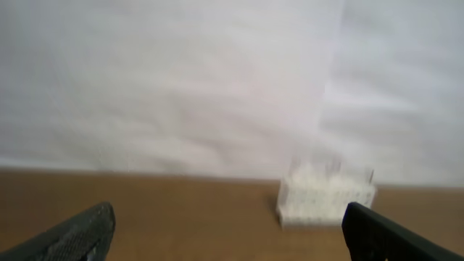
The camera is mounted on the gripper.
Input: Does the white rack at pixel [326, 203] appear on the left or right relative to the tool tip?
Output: right
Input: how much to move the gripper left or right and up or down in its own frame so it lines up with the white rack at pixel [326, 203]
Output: 18.8 cm to the right; 25.8 cm down
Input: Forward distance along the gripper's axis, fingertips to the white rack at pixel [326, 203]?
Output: about 28.5 cm
